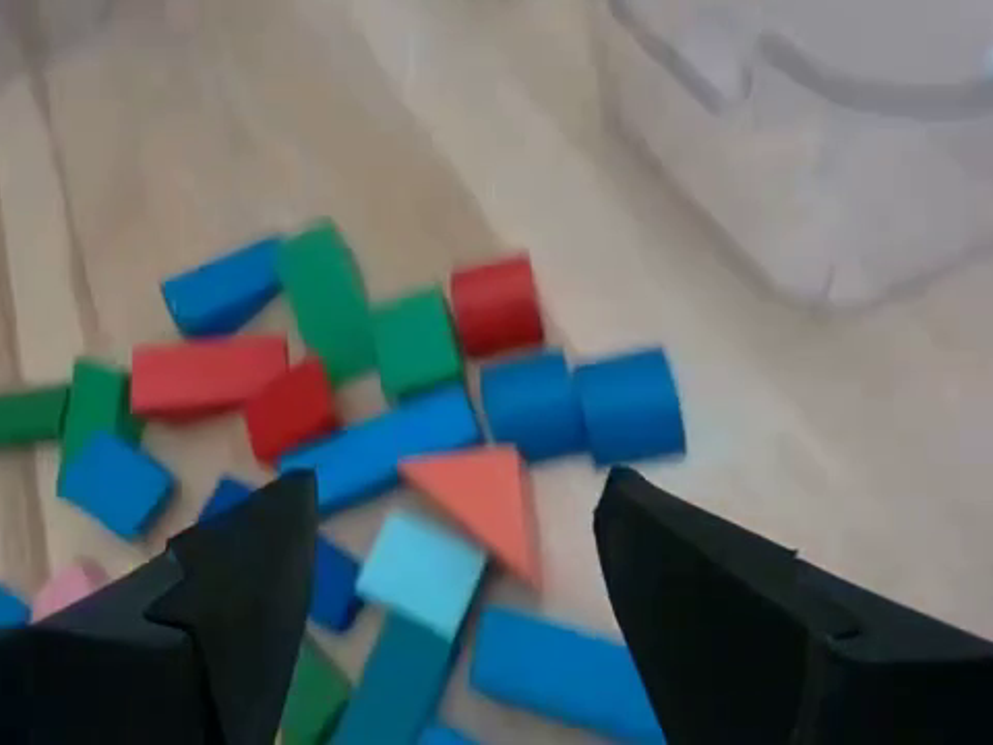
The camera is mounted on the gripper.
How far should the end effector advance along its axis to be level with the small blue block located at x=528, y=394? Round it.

Roughly 11 centimeters.

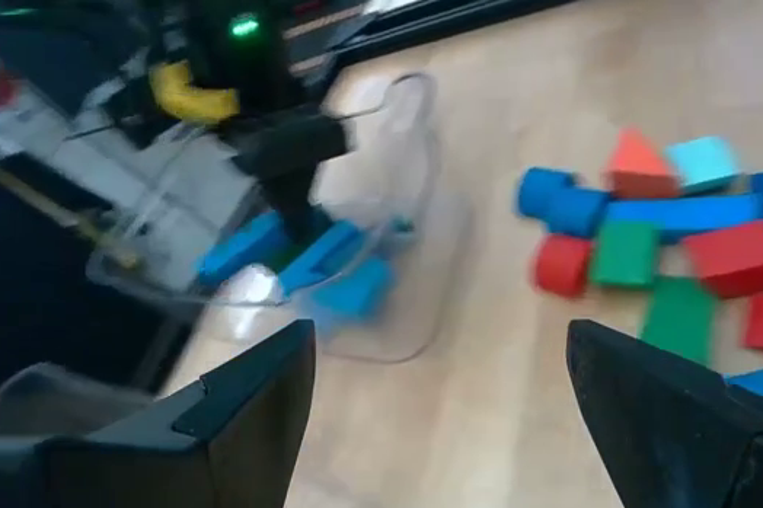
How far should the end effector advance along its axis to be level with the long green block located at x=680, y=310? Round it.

Roughly 11 centimeters.

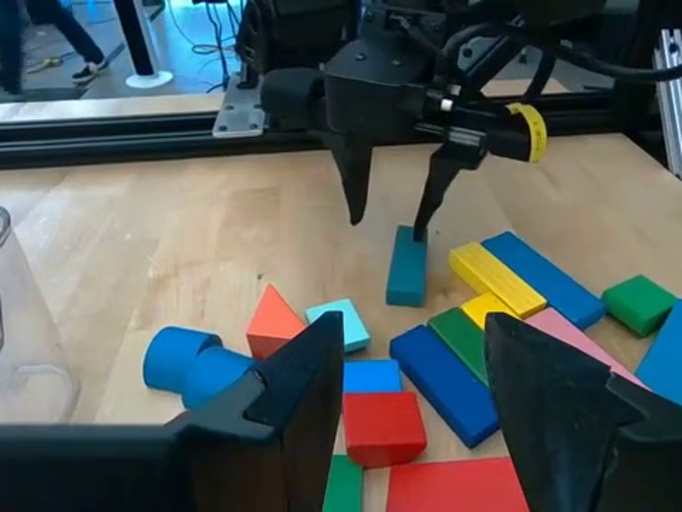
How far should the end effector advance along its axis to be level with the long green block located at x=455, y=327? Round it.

Roughly 14 centimeters.

